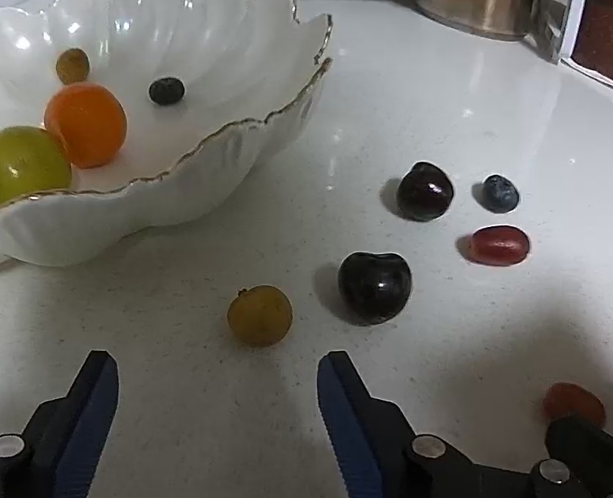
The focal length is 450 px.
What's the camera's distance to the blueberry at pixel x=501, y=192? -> Approximately 224 mm.
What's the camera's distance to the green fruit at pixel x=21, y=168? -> Approximately 158 mm.
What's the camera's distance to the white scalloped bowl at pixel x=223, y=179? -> Approximately 165 mm.
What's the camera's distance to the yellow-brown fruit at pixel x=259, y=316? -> Approximately 156 mm.
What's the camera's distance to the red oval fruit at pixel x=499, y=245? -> Approximately 197 mm.
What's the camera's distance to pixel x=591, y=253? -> Approximately 216 mm.
